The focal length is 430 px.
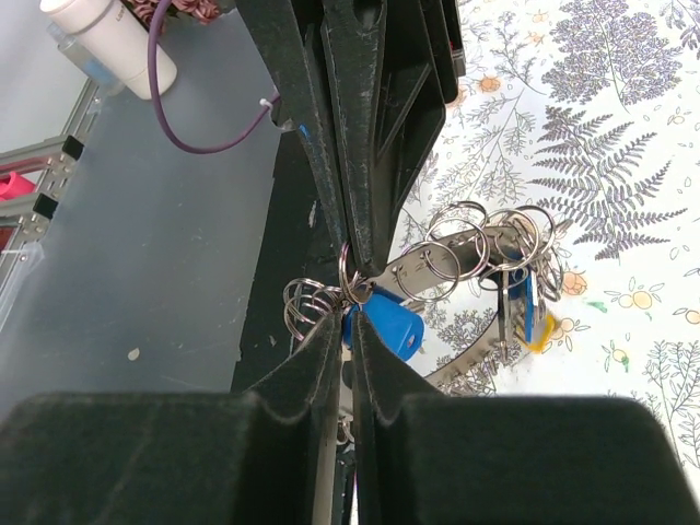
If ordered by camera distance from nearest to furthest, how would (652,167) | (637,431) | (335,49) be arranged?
1. (637,431)
2. (335,49)
3. (652,167)

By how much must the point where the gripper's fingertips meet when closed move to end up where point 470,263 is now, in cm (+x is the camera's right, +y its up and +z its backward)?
(4.9, 2.1, -1.9)

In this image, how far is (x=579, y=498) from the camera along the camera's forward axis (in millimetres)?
29

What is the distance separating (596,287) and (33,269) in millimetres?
673

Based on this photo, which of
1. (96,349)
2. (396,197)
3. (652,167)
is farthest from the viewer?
(96,349)

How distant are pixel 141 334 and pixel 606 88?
1.658ft

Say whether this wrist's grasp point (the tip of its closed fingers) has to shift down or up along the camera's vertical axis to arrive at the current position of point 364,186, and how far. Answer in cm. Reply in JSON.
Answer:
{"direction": "up", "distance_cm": 4.4}

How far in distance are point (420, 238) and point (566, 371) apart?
0.153 m

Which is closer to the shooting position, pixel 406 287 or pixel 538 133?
pixel 406 287

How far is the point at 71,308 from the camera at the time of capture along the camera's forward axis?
515 mm

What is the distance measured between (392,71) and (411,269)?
2.88 inches

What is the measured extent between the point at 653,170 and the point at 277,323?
0.330 m

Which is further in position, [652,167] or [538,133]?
[538,133]

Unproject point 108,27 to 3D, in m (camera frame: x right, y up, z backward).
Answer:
(-0.314, 0.311, -0.552)

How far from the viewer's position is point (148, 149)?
599mm

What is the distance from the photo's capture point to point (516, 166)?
36.9cm

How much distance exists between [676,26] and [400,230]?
295 millimetres

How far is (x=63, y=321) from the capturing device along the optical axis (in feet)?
1.679

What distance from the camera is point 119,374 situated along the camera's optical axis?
440 millimetres

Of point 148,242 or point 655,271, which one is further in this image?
point 148,242

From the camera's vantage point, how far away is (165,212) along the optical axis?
524 millimetres

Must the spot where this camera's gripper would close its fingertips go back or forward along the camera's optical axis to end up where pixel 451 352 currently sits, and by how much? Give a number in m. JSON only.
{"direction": "forward", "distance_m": 0.174}

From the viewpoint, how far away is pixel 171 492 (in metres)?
0.030

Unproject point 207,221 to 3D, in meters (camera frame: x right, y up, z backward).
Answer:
(-0.163, 0.052, -0.488)

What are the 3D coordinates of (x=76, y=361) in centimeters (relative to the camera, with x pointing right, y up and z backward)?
(-30.6, -10.5, -47.4)

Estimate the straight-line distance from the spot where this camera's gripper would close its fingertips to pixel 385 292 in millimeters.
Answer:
23

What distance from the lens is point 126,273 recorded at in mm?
504
